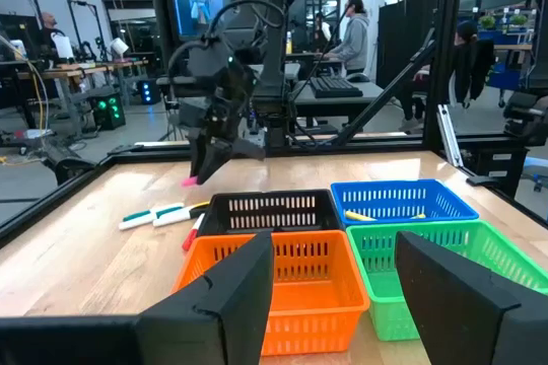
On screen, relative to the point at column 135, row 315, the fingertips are higher.
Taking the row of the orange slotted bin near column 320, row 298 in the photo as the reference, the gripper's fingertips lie above it.
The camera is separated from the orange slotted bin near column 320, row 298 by 13.0 in.
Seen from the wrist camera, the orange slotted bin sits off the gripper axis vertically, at 6.4 in down.
